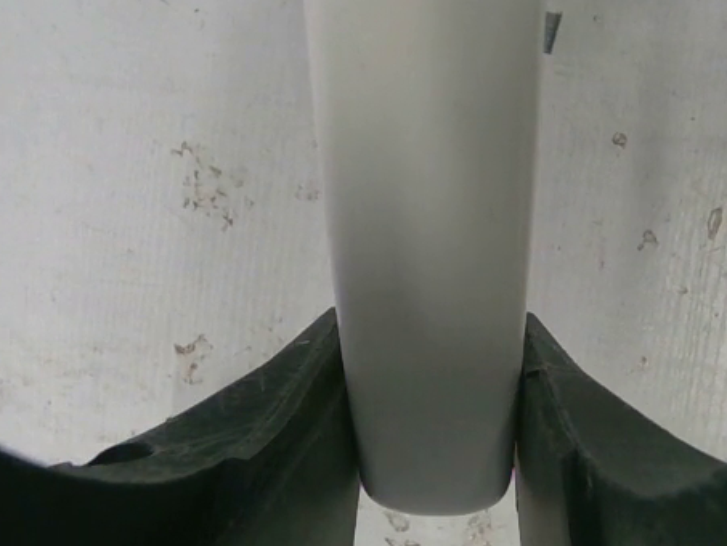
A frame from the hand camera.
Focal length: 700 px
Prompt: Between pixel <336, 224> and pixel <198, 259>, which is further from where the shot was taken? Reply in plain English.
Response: Pixel <198, 259>, it's more distant.

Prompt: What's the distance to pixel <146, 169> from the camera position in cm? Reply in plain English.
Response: 28.9 cm or so.

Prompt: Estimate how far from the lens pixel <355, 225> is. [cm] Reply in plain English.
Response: Pixel <355, 225> sits about 9.2 cm away.

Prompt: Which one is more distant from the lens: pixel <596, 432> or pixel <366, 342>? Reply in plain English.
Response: It's pixel <366, 342>.

